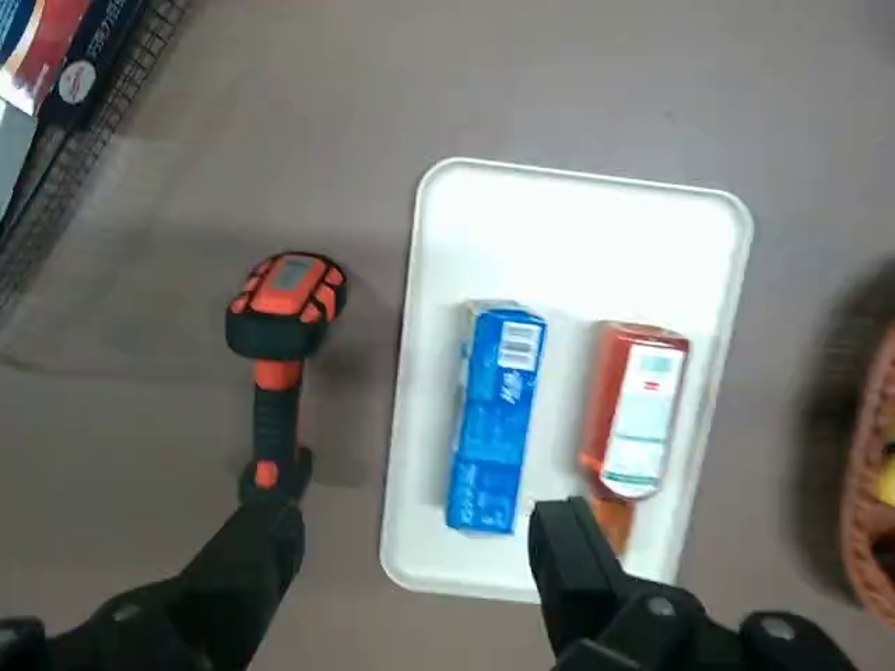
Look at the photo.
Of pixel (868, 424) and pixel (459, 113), pixel (459, 113) is lower.
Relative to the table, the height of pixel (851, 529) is 61 millimeters.
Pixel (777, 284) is 0 millimeters above the table.
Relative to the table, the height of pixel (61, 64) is 51 millimeters.
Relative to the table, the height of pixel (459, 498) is 57 millimeters.
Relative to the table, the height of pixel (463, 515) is 57 millimeters.
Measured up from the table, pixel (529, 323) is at 57 millimeters.
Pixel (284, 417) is 73 millimeters above the table.
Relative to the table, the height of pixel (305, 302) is 73 millimeters.
